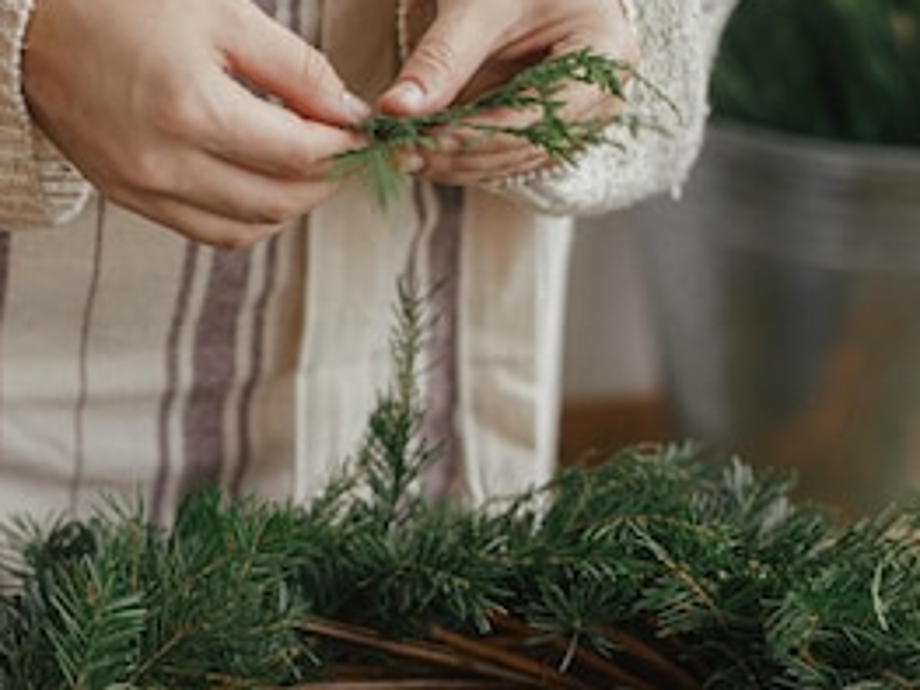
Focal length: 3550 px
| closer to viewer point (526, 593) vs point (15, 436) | point (526, 593) |
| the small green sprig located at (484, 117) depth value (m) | 1.108 |
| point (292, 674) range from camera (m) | 1.024 |
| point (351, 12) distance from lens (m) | 1.169 |
